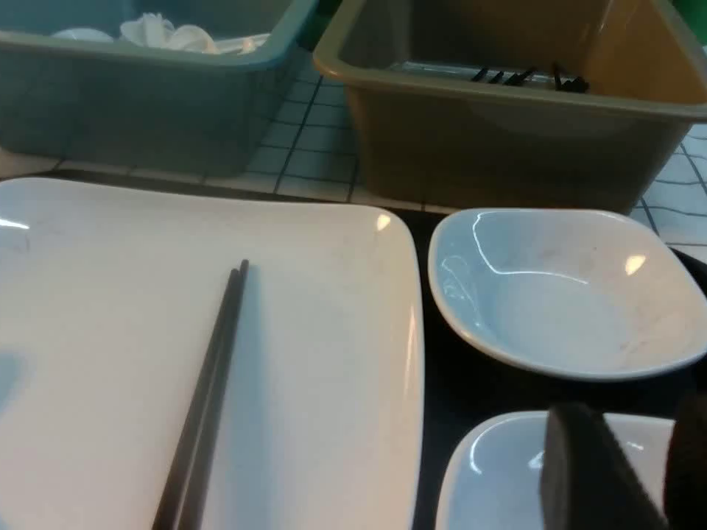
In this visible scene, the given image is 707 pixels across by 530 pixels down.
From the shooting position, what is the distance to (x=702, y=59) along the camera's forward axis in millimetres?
410

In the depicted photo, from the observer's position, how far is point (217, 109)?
0.404m

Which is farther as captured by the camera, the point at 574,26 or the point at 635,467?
the point at 574,26

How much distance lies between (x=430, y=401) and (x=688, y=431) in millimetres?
205

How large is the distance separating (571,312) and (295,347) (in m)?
0.148

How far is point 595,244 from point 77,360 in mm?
271

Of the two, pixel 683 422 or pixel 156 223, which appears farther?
pixel 156 223

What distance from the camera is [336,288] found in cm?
35.2

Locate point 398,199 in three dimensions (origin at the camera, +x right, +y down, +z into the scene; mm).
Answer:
(30, -43, 441)

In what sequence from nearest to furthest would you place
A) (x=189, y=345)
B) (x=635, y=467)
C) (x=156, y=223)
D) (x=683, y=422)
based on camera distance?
1. (x=683, y=422)
2. (x=635, y=467)
3. (x=189, y=345)
4. (x=156, y=223)

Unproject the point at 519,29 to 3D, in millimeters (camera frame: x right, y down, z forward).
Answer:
(147, -208, 590)

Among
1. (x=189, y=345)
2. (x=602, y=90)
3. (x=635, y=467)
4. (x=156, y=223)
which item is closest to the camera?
(x=635, y=467)

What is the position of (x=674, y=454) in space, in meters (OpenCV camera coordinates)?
(0.051, 0.030, 0.102)

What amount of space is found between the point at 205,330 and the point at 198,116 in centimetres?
15.0

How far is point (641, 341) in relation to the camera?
1.075 ft

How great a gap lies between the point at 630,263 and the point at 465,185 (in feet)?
0.371

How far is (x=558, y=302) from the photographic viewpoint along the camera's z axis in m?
0.357

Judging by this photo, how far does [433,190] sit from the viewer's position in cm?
42.8

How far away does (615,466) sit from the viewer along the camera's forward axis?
0.086m

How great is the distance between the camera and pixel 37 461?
268 millimetres

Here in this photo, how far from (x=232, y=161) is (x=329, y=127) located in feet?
0.334

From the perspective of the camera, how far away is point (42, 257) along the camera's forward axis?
365 millimetres

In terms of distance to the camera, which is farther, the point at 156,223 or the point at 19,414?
the point at 156,223
